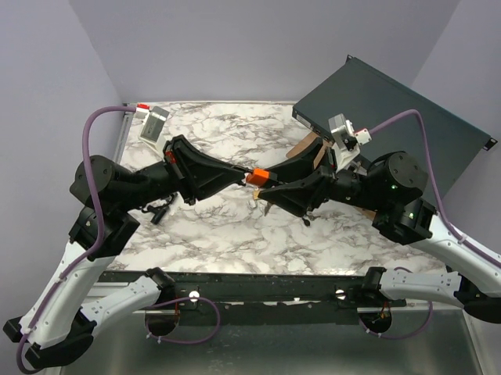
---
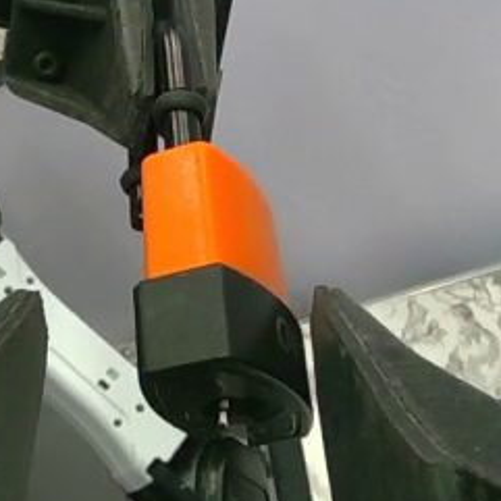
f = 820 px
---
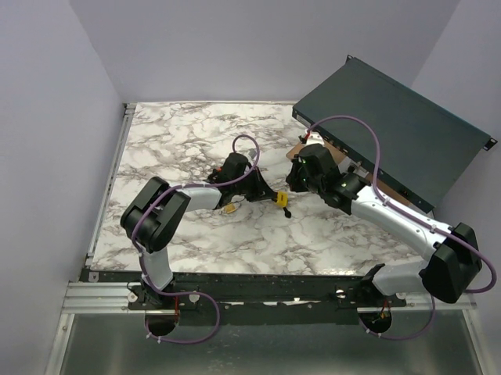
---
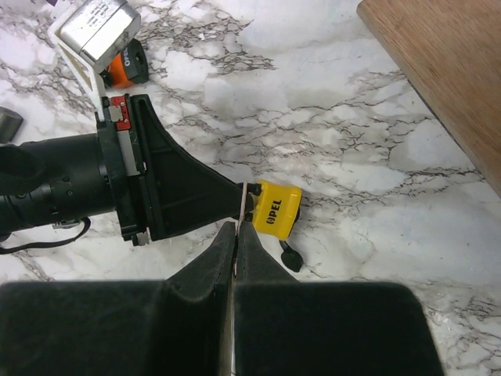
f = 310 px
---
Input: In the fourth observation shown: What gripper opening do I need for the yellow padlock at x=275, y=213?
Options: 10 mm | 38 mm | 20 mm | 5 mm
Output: 38 mm
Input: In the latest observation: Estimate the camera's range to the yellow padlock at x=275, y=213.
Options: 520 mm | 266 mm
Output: 266 mm
